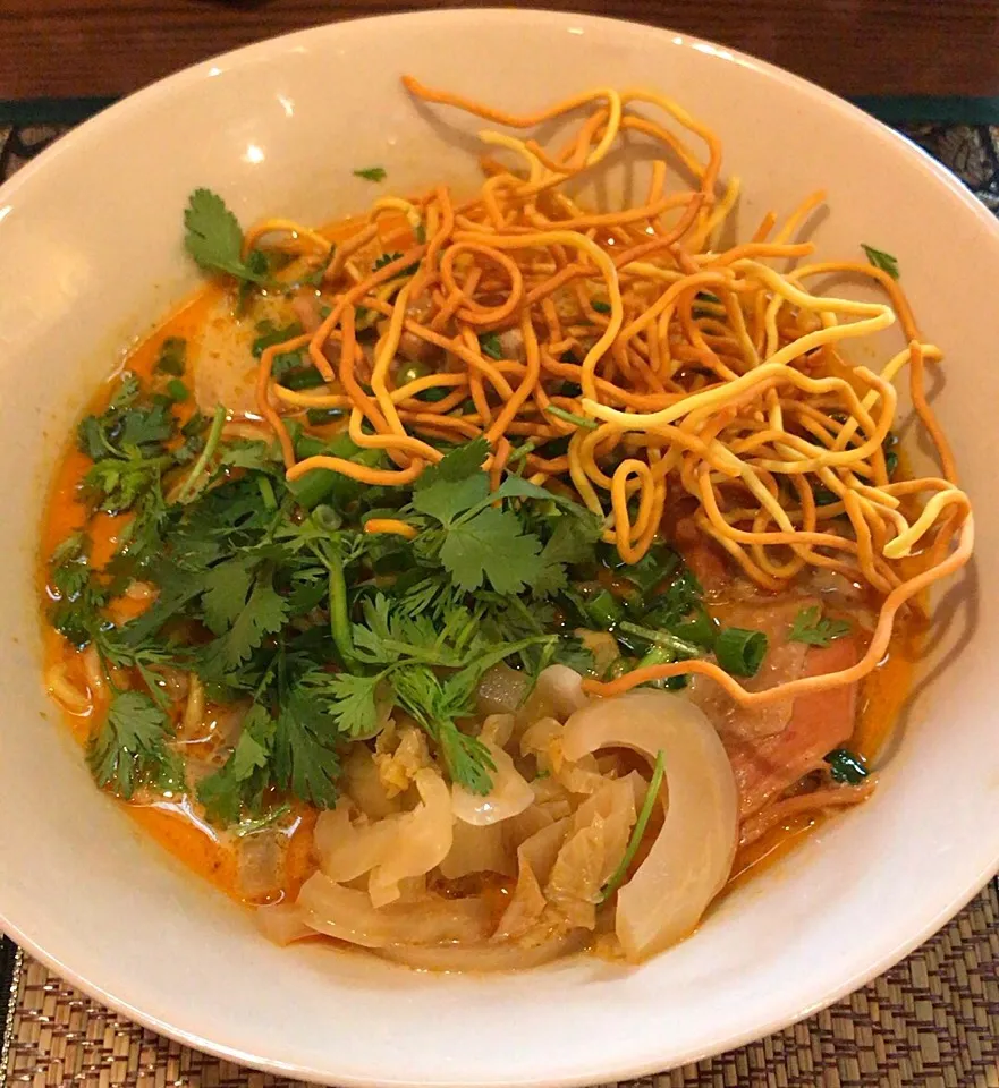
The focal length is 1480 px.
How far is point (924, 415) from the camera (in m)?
0.284
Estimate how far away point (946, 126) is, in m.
0.352
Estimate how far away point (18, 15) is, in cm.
33.2
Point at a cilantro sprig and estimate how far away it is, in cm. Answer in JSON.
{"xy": [219, 239], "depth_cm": 30.5}
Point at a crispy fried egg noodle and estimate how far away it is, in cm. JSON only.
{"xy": [642, 365], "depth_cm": 28.9}
